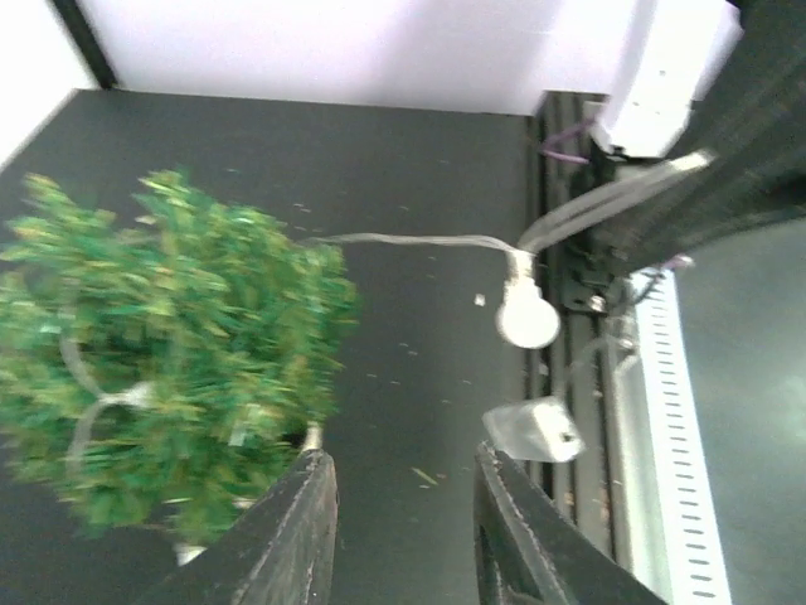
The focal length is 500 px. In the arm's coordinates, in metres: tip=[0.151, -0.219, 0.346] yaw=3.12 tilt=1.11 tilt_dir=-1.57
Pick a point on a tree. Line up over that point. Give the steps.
Tree: pixel (151, 366)
Going straight down, the gripper lands: below the picture
Gap right in the picture ≈ -0.122 m
Gap up in the picture ≈ 0.080 m
Picture right, in the arm's axes = (cos(yaw), sin(yaw)) = (cos(3.12), sin(3.12)) = (-1.000, 0.022)
Picture up, in the arm's axes = (-sin(yaw), cos(yaw)) = (-0.022, -1.000)
Move = gap right * picture right + gap up * picture up = -0.122 * (-1.000, 0.022) + 0.080 * (-0.022, -1.000) = (0.120, -0.083) m
Goal = tip + move = (0.151, -0.219) + (0.120, -0.083) = (0.271, -0.302) m
Distance to move = sqrt(0.120^2 + (-0.083)^2) = 0.146 m
Already lined up (within 0.02 m)? 0.146 >= 0.02, so no
